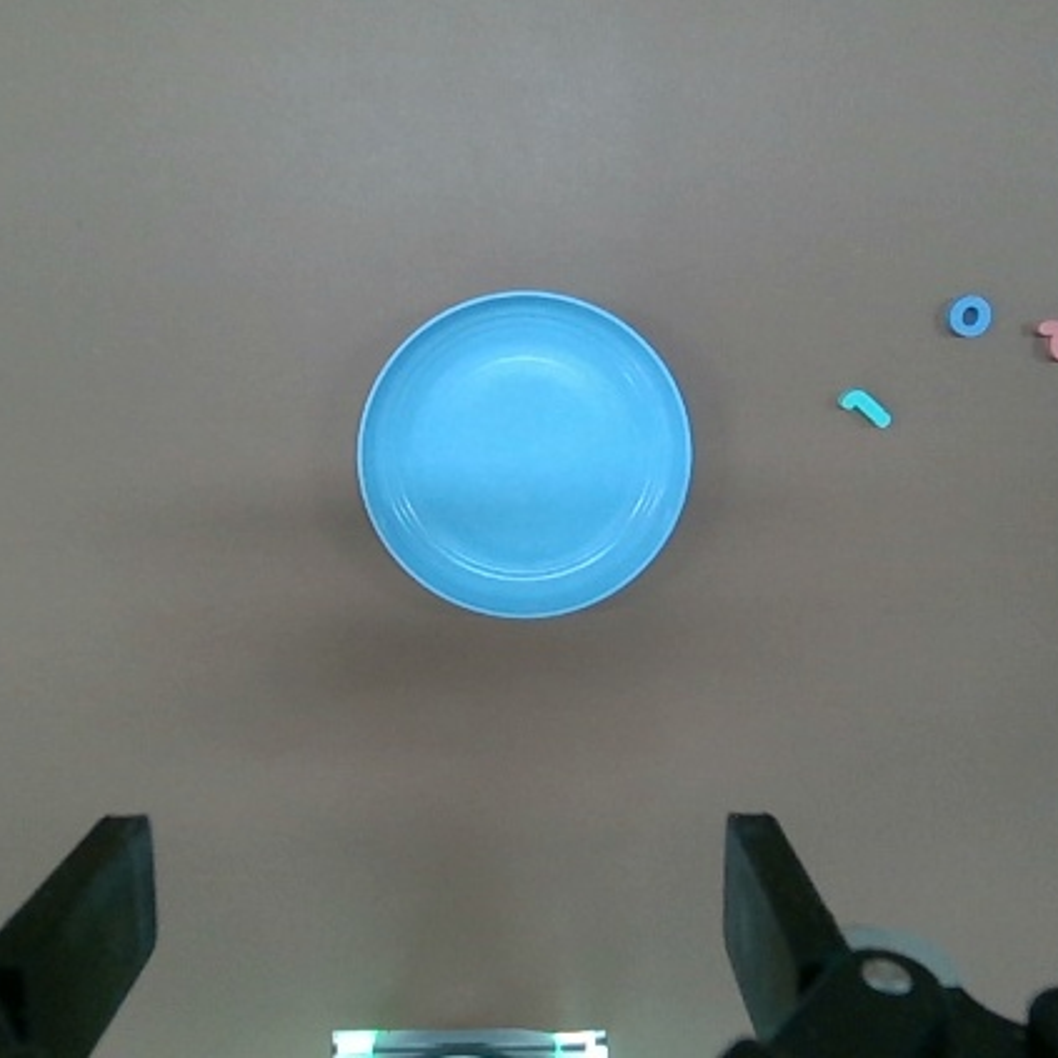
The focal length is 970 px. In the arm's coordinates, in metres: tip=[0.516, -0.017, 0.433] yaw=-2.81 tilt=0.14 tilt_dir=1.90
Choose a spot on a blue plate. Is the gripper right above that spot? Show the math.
Blue plate: at (526, 426)
Spot straight below the gripper: (485, 407)
Gap right in the image ≈ 0.025 m
Gap up in the image ≈ -0.013 m
Image right, in the arm's axes = (cos(yaw), sin(yaw)) = (cos(-2.81), sin(-2.81)) = (-0.946, -0.326)
Image up, in the arm's axes = (-sin(yaw), cos(yaw)) = (0.326, -0.946)
Move = gap right · image right + gap up · image up = 0.025 · (-0.946, -0.326) + (-0.013) · (0.326, -0.946) = (-0.028, 0.004) m
New position = tip + move = (0.516, -0.017) + (-0.028, 0.004) = (0.488, -0.013) m
Distance to move = √((-0.028)² + 0.004²) = 0.028 m
Lined up (within 0.02 m)? 0.028 ≥ 0.02, so no
